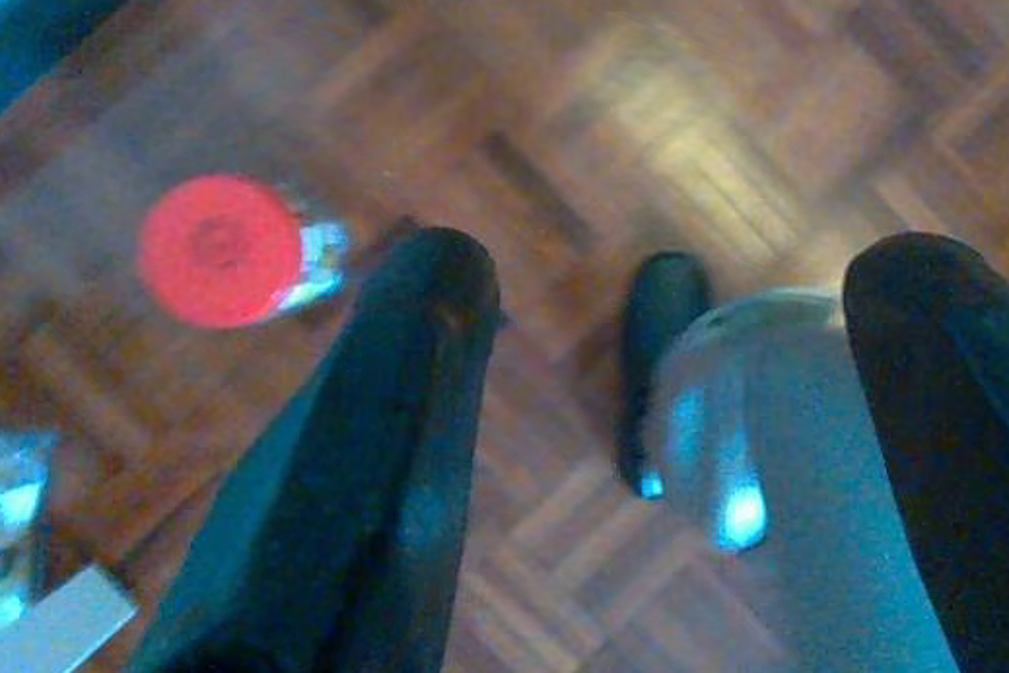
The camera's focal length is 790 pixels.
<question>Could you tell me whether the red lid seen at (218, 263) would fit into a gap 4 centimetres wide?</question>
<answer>no</answer>
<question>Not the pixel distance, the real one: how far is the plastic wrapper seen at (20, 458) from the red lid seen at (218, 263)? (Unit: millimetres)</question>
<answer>The straight-line distance between the plastic wrapper seen at (20, 458) and the red lid seen at (218, 263) is 303 millimetres.</answer>
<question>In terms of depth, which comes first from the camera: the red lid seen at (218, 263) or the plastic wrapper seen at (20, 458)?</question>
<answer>The red lid seen at (218, 263) and the plastic wrapper seen at (20, 458) differ in depth, and the closer of them is the red lid.</answer>
